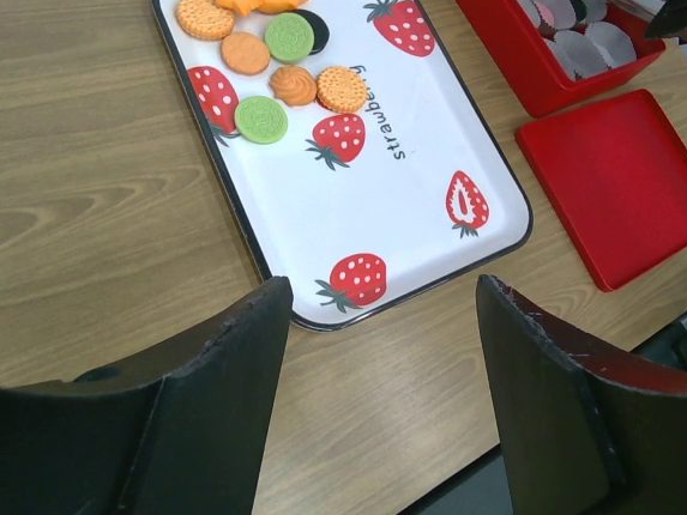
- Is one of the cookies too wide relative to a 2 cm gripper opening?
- Yes
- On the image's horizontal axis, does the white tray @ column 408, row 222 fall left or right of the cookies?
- Right
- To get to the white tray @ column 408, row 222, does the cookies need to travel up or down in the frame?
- Down
